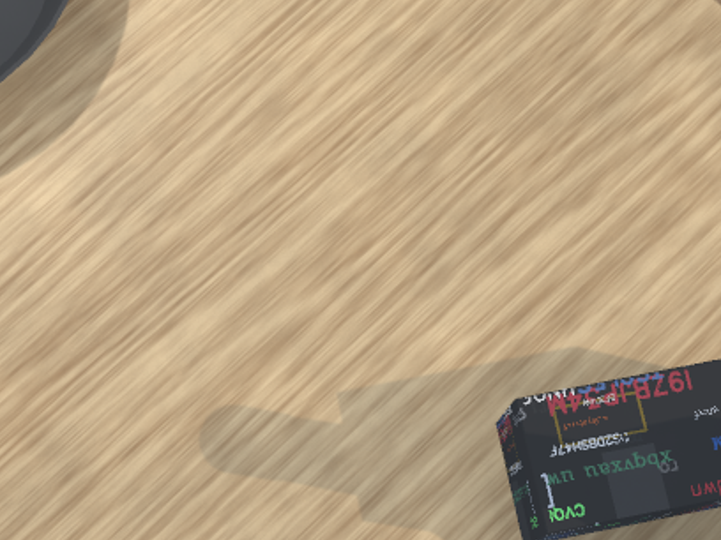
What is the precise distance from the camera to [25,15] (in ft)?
2.71

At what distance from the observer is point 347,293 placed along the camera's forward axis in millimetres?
792

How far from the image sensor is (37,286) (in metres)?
0.79

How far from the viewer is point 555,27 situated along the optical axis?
83.8 centimetres
